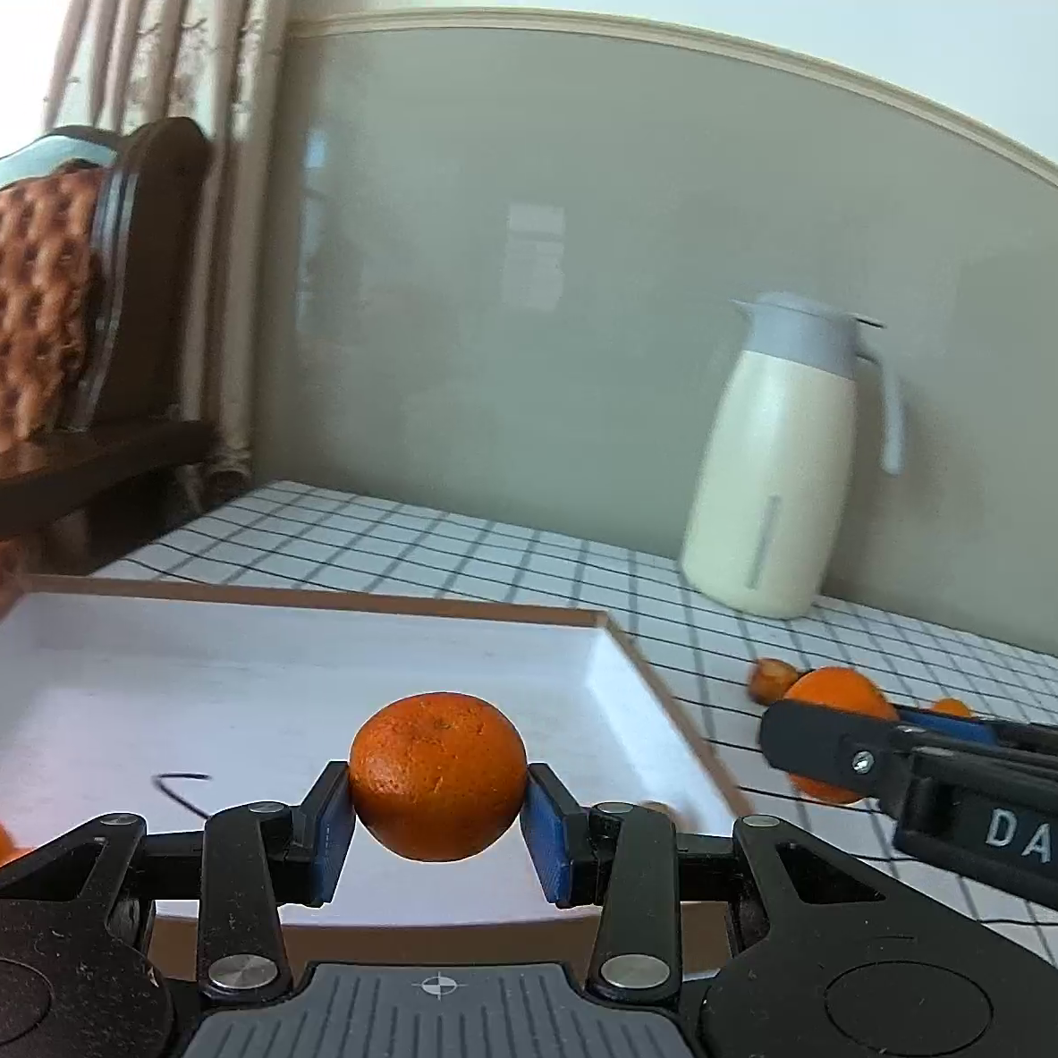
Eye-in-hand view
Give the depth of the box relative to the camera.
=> Close to 30.8 centimeters.
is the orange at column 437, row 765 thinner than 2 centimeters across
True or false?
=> false
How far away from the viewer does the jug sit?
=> About 47.4 centimeters from the camera.
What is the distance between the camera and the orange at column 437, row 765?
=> It's 13.0 centimeters away.
